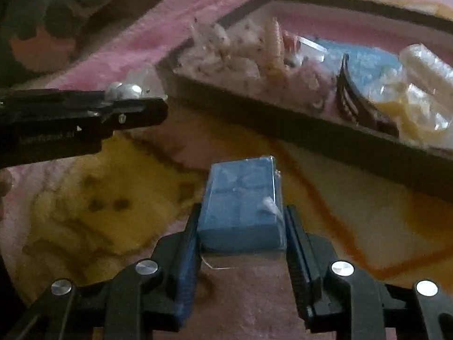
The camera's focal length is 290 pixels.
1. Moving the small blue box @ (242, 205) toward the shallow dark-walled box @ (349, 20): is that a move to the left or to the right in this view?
right
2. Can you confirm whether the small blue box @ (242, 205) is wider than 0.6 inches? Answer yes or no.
yes
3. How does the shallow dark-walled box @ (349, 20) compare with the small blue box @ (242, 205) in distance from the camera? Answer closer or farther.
farther
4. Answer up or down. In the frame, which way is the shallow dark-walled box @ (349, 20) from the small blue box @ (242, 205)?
up
